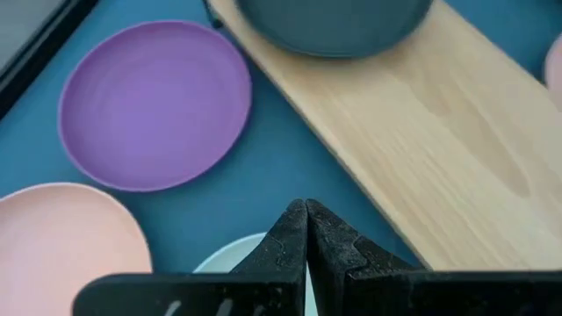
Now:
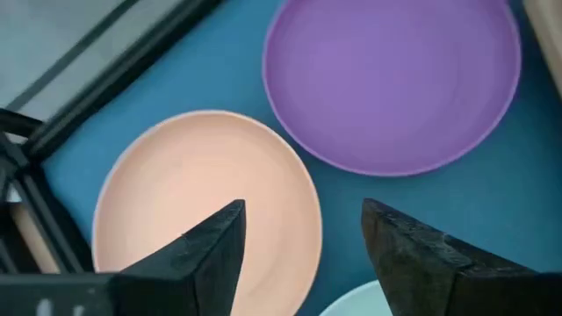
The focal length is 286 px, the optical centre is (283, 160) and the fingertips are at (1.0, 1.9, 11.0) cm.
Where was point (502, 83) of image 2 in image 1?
[242, 91]
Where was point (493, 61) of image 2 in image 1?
[234, 79]
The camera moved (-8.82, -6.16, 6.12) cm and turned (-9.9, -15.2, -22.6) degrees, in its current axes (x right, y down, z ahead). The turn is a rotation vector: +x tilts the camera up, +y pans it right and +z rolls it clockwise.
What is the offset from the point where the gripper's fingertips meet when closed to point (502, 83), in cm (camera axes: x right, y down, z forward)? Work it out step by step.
In image 1: (242, 91)
Lens distortion: small
Corrected for the turn = (242, 91) rotated by (9.9, 15.2, 22.6) degrees = (359, 40)
Disparity in x = 359 - 502 = -143 px
Pixels from centre = 359 - 283 = 76 px
Depth = (focal length * move right - pixels from centre * move ahead) / disparity = (286 * (-8.82) - 76 * 6.12) / (-143) = (-2522.52 - 465.12) / (-143) = -2987.64 / (-143) = 20.9 cm
Right of the camera: about 16.3 cm
Down from the camera: about -5.7 cm
From the fingertips = (right, down, depth) - fingertips = (16.3, -5.7, 20.9) - (1.0, 1.9, 11.0) = (15.3, -7.6, 9.9) cm
Between the fingers? no
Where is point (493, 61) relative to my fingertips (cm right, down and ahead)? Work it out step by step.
In image 1: (234, 79)
Lens distortion: small
Corrected for the turn = (234, 79) rotated by (9.9, 15.2, 22.6) degrees = (356, 24)
Disparity in x = 356 - 493 = -137 px
Pixels from centre = 356 - 283 = 73 px
Depth = (focal length * move right - pixels from centre * move ahead) / disparity = (286 * (-8.82) - 73 * 6.12) / (-137) = (-2522.52 - 446.76) / (-137) = -2969.28 / (-137) = 21.7 cm
Right of the camera: about 16.3 cm
Down from the camera: about -7.7 cm
From the fingertips = (right, down, depth) - fingertips = (16.3, -7.7, 21.7) - (1.0, 1.9, 11.0) = (15.3, -9.6, 10.7) cm
Between the fingers? no
